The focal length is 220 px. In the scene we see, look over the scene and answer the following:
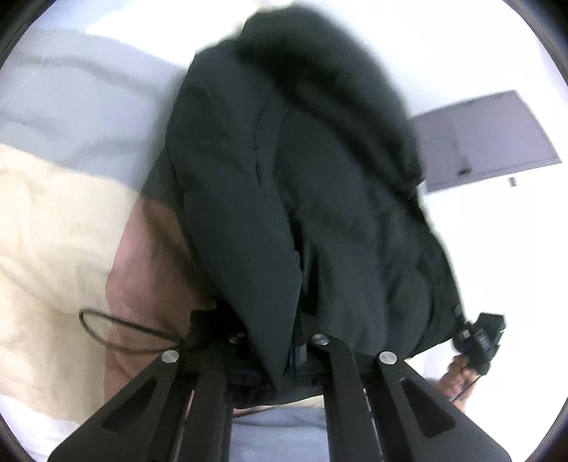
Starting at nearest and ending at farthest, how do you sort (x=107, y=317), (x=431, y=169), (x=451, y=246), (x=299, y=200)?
(x=107, y=317), (x=299, y=200), (x=451, y=246), (x=431, y=169)

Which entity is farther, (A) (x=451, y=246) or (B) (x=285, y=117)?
(A) (x=451, y=246)

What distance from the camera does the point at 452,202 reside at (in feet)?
4.152

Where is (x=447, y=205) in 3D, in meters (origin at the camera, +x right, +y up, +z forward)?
(1.280, 0.251, 1.295)

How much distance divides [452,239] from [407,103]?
4.575 ft

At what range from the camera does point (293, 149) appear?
21.9 centimetres

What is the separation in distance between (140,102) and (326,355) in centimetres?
23.7

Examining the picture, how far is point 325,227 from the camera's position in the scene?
0.721 feet

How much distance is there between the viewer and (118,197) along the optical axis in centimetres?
13.3

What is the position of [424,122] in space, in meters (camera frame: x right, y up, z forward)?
(1.436, 1.154, 1.594)

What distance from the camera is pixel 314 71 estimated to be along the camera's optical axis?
203 mm

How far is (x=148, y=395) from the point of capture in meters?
0.049

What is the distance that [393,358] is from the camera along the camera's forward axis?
0.066 m

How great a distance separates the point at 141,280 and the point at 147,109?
152 mm

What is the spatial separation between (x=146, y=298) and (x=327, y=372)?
13.9 cm

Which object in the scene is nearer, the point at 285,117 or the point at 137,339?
the point at 137,339

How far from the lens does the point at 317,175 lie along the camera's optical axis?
0.226 m

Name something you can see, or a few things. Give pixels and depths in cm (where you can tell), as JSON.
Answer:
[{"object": "bed", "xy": [53, 220]}, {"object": "dark jacket", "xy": [302, 199], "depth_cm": 20.8}]
